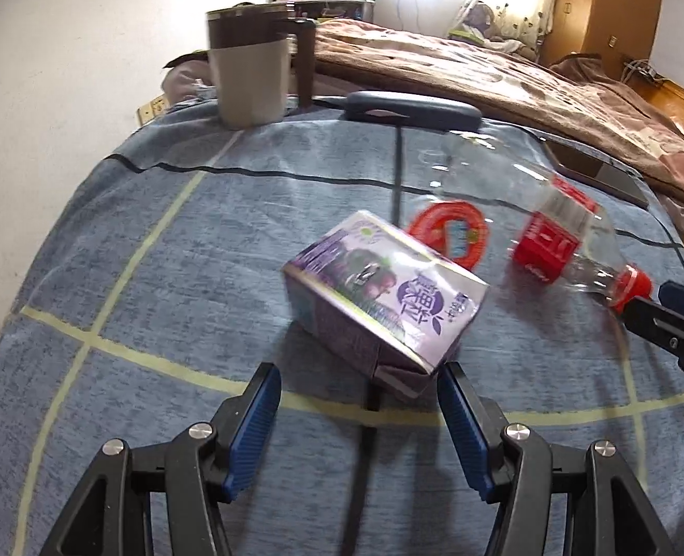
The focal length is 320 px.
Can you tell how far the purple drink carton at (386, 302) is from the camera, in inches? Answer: 4.5 inches
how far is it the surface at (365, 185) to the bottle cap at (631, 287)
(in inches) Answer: 7.5 inches
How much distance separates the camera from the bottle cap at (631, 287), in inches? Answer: 4.9 inches
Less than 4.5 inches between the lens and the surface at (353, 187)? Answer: no
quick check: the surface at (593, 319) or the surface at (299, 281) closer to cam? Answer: the surface at (299, 281)
